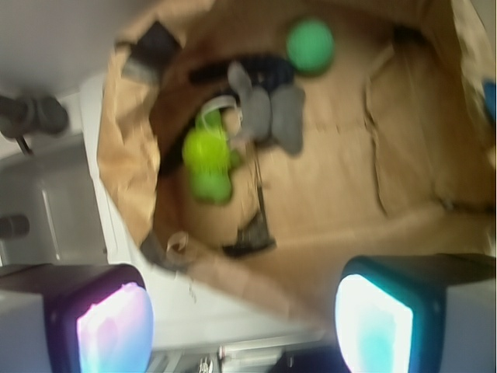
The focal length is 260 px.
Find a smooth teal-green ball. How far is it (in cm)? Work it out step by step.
Pixel: (311, 47)
Edges: (286, 47), (334, 47)
Apparent span = 334 - 286 = 48 px
True span: about 4.1 cm
Distance from the camera = focal length * true span / apparent span = 260 * 4.1 / 48 = 22.2 cm
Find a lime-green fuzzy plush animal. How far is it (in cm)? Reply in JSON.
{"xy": [207, 160], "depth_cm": 20.0}
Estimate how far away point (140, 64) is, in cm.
13.6
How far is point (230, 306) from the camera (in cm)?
23.7
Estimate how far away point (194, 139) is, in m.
0.200
